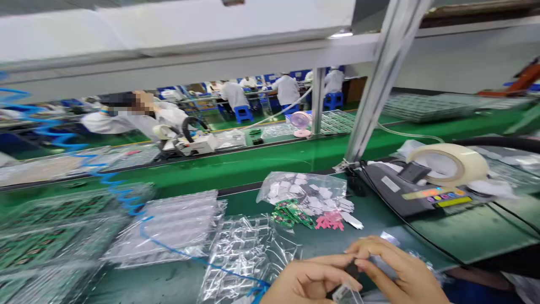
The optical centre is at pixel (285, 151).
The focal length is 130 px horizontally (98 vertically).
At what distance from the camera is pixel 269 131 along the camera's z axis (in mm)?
973

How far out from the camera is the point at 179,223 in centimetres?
37.5

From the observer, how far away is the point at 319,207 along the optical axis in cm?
40.6

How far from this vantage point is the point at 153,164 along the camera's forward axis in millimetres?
769

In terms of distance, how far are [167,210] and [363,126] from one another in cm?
68.0

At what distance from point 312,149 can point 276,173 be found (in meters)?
0.442

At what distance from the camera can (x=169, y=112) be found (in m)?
0.966

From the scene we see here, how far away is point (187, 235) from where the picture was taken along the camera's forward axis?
34.5 centimetres

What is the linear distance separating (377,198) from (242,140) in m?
0.782

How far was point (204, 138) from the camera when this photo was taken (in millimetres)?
751

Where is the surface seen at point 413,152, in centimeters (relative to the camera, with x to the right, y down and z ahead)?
(31.7, 0.2, 33.1)

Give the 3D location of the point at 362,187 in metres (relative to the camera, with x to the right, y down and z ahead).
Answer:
(0.262, 0.160, 0.462)

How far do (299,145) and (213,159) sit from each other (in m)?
0.560

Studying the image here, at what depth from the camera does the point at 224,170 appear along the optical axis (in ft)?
2.949

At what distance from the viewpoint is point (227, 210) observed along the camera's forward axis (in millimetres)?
675

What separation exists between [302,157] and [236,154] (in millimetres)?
444

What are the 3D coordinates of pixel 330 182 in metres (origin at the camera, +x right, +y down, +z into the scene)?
(0.157, 0.144, 0.476)
